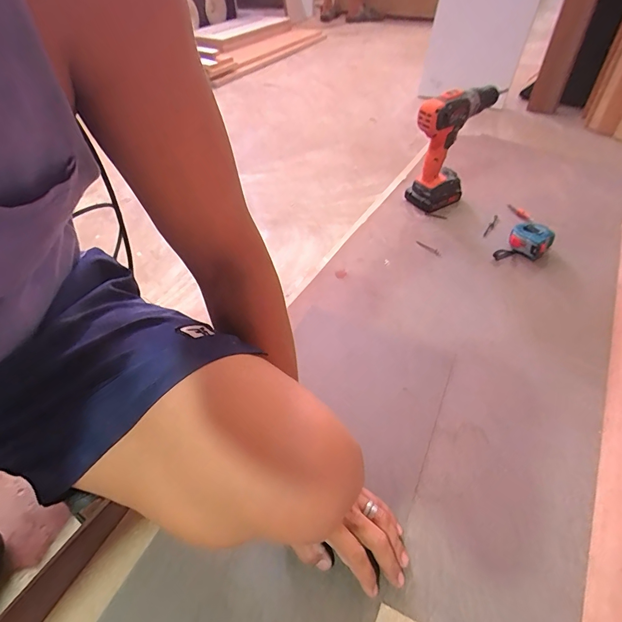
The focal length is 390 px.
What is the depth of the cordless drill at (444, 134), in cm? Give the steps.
Edge pixels: (481, 86), (428, 213)
Actual span ≈ 28.7 cm
Apparent span = sqrt((481 - 428)^2 + (213 - 86)^2) = 138 px
Distance from the camera = focal length * actual span / apparent span = 390 * 28.7 / 138 = 81.1 cm
